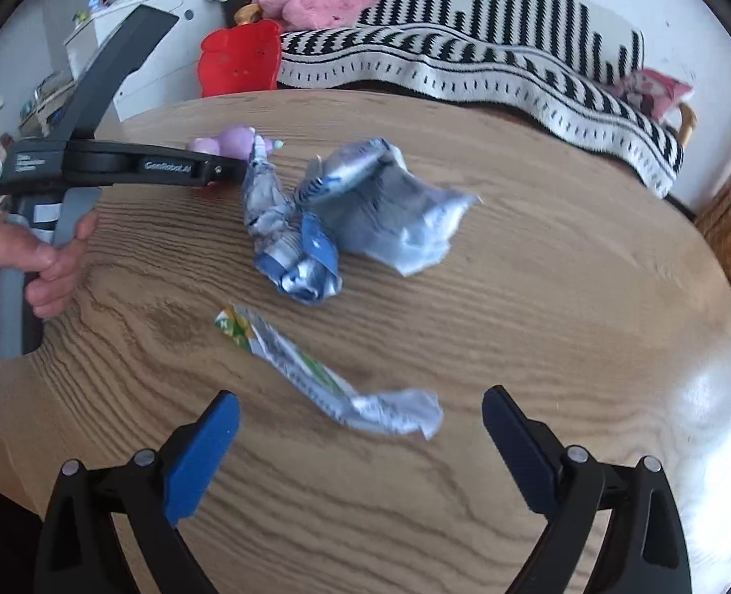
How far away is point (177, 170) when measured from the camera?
0.413ft

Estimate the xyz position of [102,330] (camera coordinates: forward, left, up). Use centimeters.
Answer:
(13.7, 16.5, -1.9)

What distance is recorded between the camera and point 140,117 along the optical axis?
407mm

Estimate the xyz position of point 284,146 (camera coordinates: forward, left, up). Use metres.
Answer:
(0.251, 0.074, 0.140)

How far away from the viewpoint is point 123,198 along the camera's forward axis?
0.22 meters

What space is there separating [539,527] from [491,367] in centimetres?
8.0

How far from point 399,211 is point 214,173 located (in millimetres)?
127

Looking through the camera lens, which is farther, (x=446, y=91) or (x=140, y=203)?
(x=446, y=91)

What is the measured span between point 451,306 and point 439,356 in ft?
0.10

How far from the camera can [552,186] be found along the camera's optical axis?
0.747 feet

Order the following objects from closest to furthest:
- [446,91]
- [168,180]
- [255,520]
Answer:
1. [255,520]
2. [168,180]
3. [446,91]

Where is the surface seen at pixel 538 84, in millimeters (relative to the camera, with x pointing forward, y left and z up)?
(595, -484, 600)

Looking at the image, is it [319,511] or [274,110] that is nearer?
[319,511]

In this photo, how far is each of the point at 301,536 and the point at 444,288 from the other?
0.442ft

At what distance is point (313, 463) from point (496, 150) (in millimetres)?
300

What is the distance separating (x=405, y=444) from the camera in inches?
4.38

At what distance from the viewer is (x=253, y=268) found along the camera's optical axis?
0.536ft

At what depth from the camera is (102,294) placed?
0.505 ft

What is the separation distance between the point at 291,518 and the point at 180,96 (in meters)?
1.69

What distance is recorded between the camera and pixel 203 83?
78.2 centimetres

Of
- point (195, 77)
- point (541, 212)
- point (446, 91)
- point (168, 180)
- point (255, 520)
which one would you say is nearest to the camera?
point (255, 520)

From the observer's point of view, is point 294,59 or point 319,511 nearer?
point 319,511

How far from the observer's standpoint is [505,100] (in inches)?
26.45
